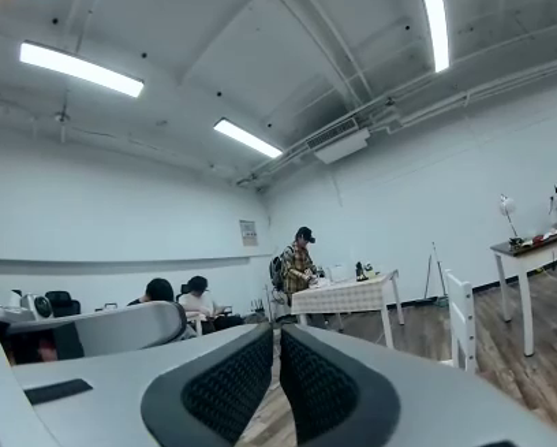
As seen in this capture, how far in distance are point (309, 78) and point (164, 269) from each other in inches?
138.22

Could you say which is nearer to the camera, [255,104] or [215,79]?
[215,79]

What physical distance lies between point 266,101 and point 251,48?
0.891m

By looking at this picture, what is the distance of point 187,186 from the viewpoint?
132.77 inches

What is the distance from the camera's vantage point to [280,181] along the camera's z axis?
15.616ft

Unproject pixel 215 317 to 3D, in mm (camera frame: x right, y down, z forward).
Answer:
(-805, 1203, 2424)

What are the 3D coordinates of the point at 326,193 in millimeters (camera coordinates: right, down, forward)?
(976, -603, 4031)

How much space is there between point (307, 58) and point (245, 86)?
3.071 ft

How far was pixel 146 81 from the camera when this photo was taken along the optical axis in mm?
1923

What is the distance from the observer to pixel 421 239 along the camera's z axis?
2.935 metres

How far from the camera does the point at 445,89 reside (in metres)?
2.491

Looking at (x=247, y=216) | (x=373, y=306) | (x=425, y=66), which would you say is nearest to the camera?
(x=373, y=306)

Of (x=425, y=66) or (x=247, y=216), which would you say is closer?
(x=425, y=66)

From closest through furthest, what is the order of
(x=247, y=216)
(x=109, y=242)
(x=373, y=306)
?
(x=373, y=306) < (x=109, y=242) < (x=247, y=216)

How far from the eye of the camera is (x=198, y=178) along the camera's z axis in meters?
3.601

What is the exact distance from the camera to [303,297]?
219.8 centimetres

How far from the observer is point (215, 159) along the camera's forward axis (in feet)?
11.586

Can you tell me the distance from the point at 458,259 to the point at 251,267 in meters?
3.698

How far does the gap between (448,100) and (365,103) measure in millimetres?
1390

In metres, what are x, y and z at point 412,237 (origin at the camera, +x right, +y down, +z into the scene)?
(2.207, 0.232, 3.016)

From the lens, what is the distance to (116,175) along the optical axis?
7.963ft

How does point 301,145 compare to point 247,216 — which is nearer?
point 301,145

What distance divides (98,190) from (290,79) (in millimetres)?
3048
